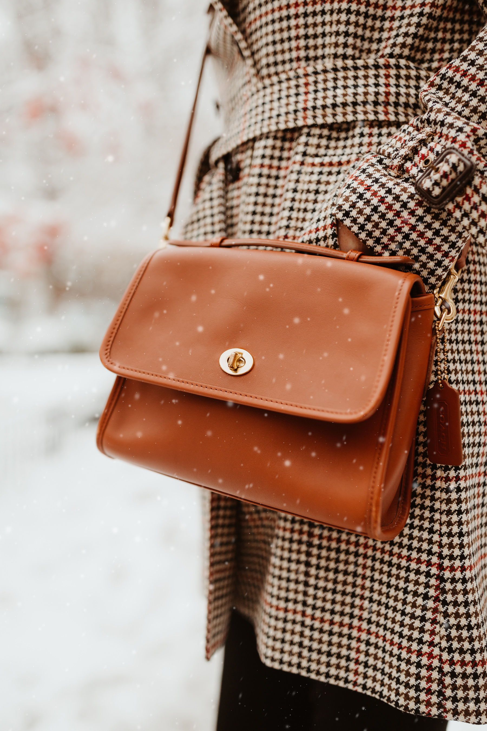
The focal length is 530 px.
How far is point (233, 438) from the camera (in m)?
0.415
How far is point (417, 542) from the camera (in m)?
0.424
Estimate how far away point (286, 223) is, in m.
0.477
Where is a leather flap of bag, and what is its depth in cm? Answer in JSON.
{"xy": [269, 321], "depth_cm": 41.9}
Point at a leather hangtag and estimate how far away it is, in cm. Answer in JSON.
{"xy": [444, 425], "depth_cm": 39.9}
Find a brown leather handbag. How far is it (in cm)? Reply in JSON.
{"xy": [272, 377], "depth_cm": 40.4}
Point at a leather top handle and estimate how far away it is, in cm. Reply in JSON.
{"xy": [298, 248], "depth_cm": 42.4}
